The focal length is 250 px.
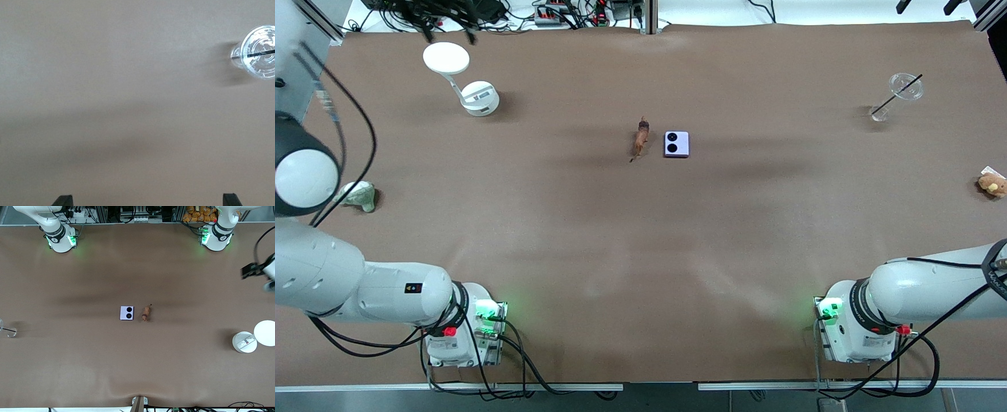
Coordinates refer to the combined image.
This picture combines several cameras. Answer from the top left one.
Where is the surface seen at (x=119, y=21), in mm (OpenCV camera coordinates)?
(-40, -187, 595)

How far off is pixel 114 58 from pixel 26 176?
0.378 m

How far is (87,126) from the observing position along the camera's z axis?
64.0cm

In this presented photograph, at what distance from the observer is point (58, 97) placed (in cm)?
63.7

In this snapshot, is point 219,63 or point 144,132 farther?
point 144,132

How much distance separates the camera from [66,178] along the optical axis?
2.189 feet

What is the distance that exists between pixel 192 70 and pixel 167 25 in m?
0.120

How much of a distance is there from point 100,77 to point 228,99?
31.3 cm

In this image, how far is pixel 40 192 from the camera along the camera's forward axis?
68.0 cm

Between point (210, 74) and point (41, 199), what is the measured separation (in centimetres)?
53.6

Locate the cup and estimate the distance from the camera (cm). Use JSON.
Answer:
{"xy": [267, 52], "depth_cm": 43.8}

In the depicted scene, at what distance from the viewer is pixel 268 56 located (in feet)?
1.444

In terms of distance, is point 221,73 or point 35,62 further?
point 35,62

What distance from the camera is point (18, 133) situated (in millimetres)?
661

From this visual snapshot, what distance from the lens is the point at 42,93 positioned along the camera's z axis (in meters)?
0.639

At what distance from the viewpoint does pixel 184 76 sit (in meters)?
0.597

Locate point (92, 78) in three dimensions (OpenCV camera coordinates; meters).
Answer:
(-0.105, -0.059, 0.621)

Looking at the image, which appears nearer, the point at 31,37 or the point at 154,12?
the point at 154,12
